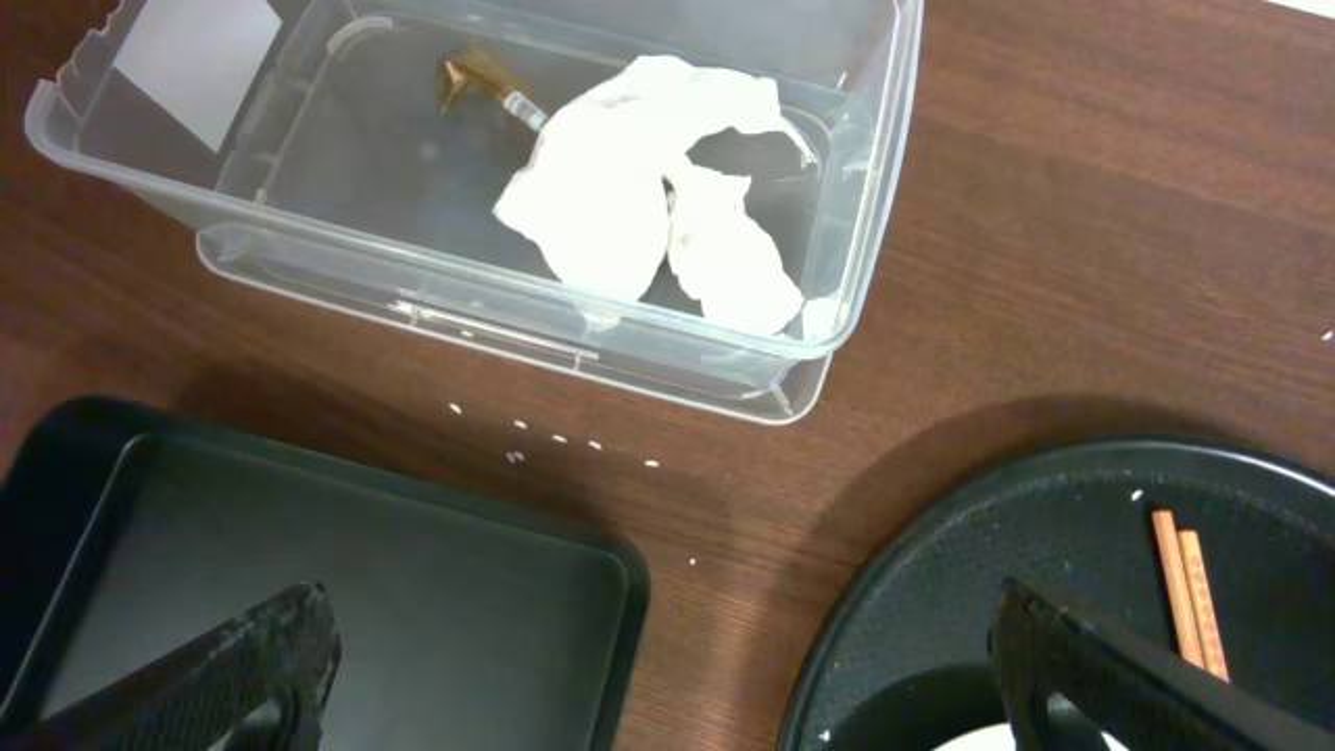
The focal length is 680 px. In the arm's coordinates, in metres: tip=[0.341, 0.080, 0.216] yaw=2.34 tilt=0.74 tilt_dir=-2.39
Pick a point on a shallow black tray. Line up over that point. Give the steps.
Shallow black tray: pixel (174, 518)
Where the gripper would land: (657, 586)
Gap right in the image ≈ -0.227 m
Gap up in the image ≈ 0.027 m
Image right, in the arm's axes = (cos(yaw), sin(yaw)) = (cos(2.34), sin(2.34)) = (-0.696, 0.718)
Image up, in the arm's axes = (-sin(yaw), cos(yaw)) = (-0.718, -0.696)
Move = gap right × image right + gap up × image up = -0.227 × (-0.696, 0.718) + 0.027 × (-0.718, -0.696) = (0.139, -0.182) m
Goal = tip + move = (0.341, 0.080) + (0.139, -0.182) = (0.480, -0.102) m
Length of the move = √(0.139² + (-0.182)²) = 0.229 m
Lined up before the move (within 0.02 m)? 0.229 ≥ 0.02, so no
